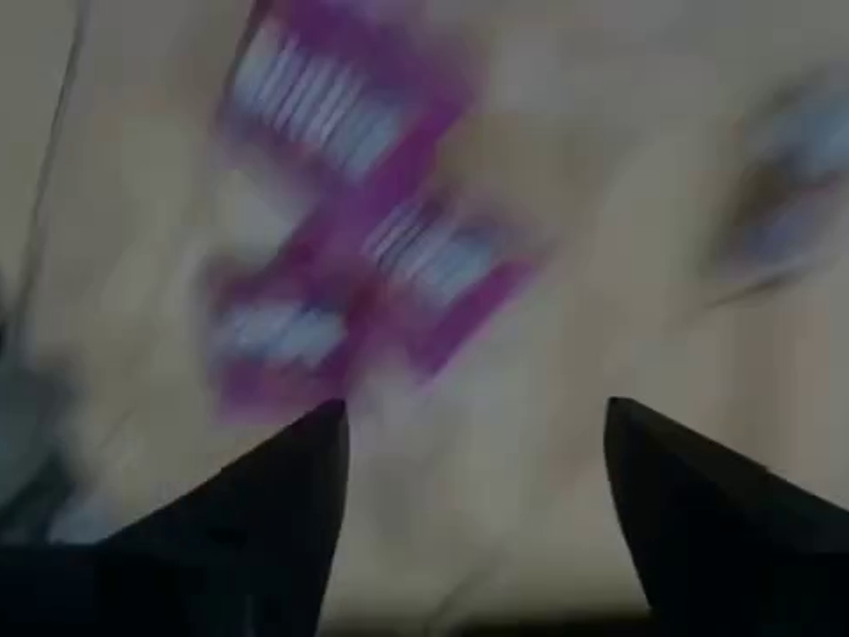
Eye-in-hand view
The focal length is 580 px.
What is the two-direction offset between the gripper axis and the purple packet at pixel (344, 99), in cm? Shift 4 cm to the left and 6 cm up.
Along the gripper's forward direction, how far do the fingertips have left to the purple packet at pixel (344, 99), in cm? The purple packet at pixel (344, 99): 13 cm.
